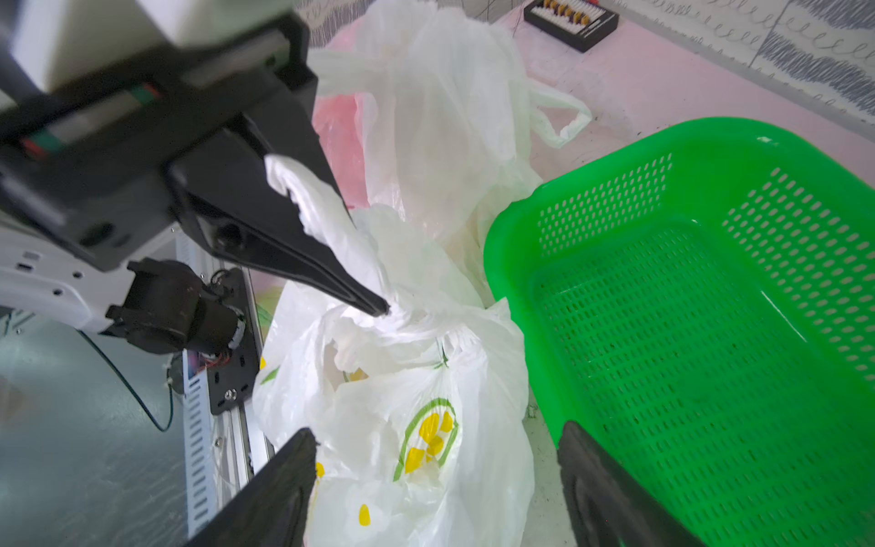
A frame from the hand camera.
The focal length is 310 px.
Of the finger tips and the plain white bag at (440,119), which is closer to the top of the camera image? The plain white bag at (440,119).
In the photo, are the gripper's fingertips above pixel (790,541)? Yes.
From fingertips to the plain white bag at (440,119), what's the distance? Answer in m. 0.193 m.
